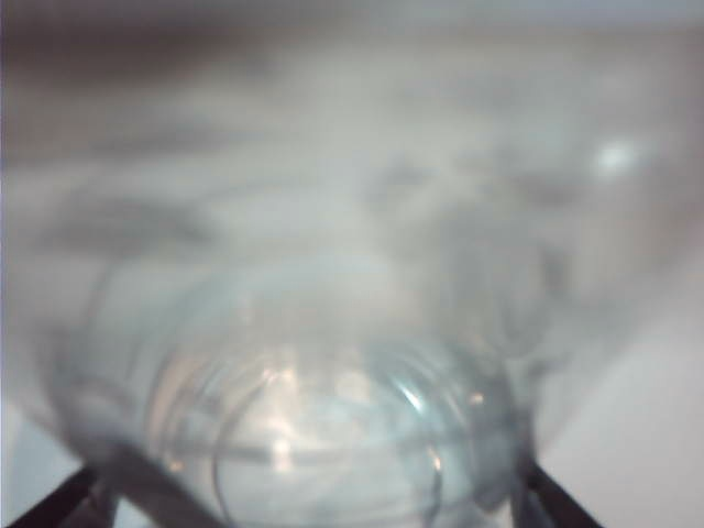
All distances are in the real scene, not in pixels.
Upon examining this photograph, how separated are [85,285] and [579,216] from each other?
0.208m

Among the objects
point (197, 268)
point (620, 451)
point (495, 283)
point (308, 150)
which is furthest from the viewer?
point (308, 150)

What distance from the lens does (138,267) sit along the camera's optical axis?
214mm

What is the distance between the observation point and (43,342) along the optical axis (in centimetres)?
19.1

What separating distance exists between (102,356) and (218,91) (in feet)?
0.566

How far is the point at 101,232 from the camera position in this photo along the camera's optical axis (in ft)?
0.737

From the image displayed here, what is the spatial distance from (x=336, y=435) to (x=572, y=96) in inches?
9.56

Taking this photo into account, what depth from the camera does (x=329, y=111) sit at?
0.902 feet

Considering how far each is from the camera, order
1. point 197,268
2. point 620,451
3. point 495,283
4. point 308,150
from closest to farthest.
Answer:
point 620,451
point 495,283
point 197,268
point 308,150

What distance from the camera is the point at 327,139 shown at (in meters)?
0.254

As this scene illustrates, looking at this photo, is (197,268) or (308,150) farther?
(308,150)

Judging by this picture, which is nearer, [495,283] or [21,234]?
[495,283]

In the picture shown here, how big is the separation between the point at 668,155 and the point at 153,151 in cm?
25.0

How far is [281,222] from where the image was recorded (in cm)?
22.0

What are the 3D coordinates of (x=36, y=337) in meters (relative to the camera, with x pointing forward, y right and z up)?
(0.192, -0.124, -0.028)

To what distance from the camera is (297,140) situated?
0.253 m

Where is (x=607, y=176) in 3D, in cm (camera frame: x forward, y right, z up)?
(22.8, 11.2, 4.0)

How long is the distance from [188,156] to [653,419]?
0.216m

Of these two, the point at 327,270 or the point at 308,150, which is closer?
the point at 327,270

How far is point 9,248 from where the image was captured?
0.220 meters

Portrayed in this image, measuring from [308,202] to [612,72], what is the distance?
22.3 cm

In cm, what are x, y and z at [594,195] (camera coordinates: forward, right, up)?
(21.8, 10.1, 3.1)

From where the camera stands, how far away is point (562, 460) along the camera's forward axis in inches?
5.18
